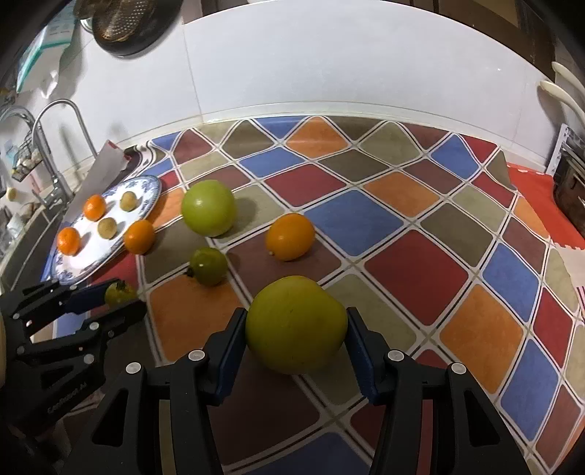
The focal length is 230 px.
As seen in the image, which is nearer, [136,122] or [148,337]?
[148,337]

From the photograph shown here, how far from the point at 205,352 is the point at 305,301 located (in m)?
0.047

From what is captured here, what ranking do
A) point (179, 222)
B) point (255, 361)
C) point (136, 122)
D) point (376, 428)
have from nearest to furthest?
point (376, 428) < point (255, 361) < point (179, 222) < point (136, 122)

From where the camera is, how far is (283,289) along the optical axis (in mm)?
101

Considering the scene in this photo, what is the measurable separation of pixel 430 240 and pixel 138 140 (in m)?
0.539

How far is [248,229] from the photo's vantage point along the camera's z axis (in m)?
0.199

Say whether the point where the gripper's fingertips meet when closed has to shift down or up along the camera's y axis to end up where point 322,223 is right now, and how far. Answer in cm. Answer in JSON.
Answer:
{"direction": "up", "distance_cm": 6.1}

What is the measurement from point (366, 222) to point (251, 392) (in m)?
0.162

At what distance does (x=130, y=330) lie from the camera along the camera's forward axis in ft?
0.448

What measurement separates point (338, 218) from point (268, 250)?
0.073 metres

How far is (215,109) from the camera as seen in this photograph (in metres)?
0.315

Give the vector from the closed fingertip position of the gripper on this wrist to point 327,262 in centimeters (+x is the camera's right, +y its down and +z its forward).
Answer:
(2.3, -2.8, 3.9)

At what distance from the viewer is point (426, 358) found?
11.2 centimetres

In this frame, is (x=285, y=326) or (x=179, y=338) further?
(x=179, y=338)

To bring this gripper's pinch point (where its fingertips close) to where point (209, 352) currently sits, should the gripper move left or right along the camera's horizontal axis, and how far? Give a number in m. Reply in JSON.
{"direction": "left", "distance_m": 0.036}

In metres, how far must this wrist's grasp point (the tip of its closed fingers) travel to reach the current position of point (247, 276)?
0.055

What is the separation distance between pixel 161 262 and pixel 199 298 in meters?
0.064

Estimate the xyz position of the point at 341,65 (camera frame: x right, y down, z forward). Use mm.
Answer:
(67, -271, 241)

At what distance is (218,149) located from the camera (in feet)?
1.094

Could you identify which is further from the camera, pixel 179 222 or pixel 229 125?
pixel 229 125

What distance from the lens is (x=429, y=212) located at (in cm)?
19.7

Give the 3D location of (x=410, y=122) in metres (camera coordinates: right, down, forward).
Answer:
(0.172, -0.194, 0.267)

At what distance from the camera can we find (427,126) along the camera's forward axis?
26.2 centimetres

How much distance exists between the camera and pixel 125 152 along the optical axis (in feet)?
1.140

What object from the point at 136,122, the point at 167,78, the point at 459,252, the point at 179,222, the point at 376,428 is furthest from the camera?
the point at 136,122

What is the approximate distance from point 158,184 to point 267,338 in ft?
0.890

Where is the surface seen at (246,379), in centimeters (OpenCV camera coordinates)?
(-2.9, 7.6, 11.6)
